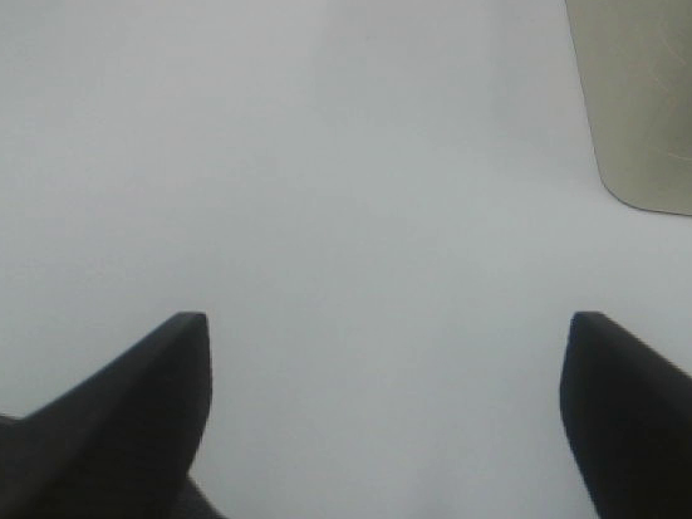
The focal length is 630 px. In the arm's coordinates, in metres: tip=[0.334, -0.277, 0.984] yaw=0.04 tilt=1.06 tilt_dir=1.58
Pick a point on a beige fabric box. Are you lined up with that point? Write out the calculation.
Beige fabric box: pixel (690, 67)
Where the gripper would land, going straight down: below the image
Offset right in the image: about 0.162 m
Offset up in the image: about 0.201 m
Image right, in the arm's axes = (cos(yaw), sin(yaw)) = (cos(0.04), sin(0.04)) = (0.999, 0.040)
Image up, in the arm's axes = (-sin(yaw), cos(yaw)) = (-0.040, 0.999)
Move = offset right * image right + offset up * image up = 0.162 * (0.999, 0.040) + 0.201 * (-0.040, 0.999) = (0.154, 0.207) m
Target = tip + move = (0.334, -0.277) + (0.154, 0.207) = (0.488, -0.070) m
Length of the move = sqrt(0.154^2 + 0.207^2) = 0.258 m
Lined up (within 0.02 m)? 0.258 >= 0.02, so no
